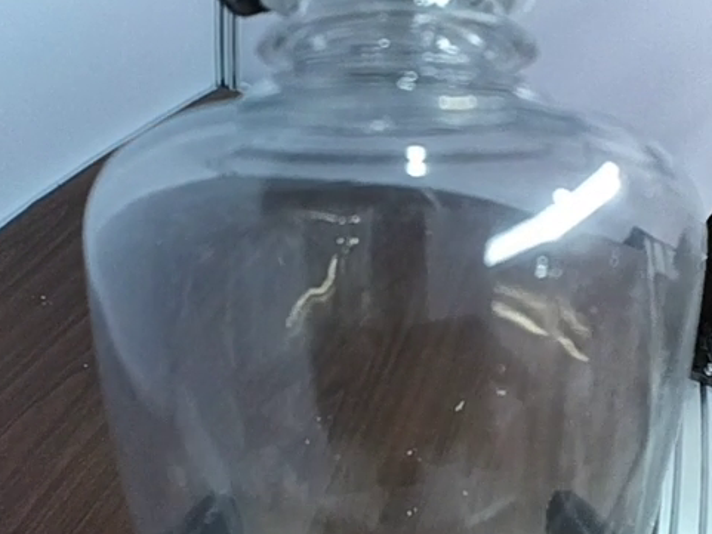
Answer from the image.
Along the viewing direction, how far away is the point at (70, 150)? 56.1 centimeters
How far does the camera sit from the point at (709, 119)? 51.1 centimeters
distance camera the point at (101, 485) 29.4 centimeters
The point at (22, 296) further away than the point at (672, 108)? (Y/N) N
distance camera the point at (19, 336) 37.4 centimeters
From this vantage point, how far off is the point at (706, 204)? 57.7 centimeters
